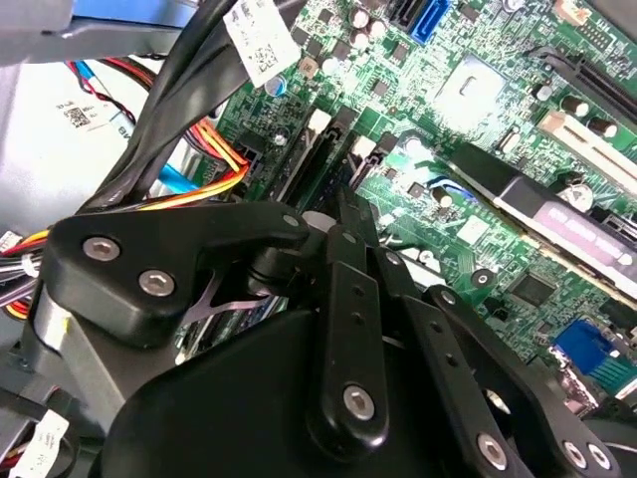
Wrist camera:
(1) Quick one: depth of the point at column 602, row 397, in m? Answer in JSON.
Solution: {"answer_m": 0.210}
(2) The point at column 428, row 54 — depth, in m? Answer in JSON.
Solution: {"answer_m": 0.161}
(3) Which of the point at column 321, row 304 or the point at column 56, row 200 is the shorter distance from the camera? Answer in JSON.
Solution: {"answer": "point at column 321, row 304"}
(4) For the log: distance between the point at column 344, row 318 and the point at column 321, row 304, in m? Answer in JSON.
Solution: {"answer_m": 0.008}
